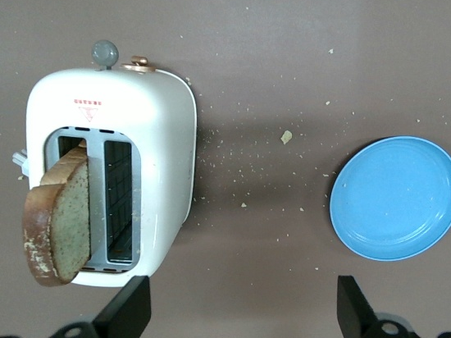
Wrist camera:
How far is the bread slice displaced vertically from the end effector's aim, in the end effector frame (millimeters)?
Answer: Shift 7 millimetres up to line up.
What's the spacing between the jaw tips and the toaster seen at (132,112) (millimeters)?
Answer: Distance is 193 millimetres.
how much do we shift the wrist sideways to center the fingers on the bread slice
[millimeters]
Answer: Approximately 156 millimetres left.
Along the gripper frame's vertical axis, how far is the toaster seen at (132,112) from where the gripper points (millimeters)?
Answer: It's 95 millimetres up.
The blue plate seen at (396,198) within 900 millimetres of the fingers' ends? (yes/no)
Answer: Yes.
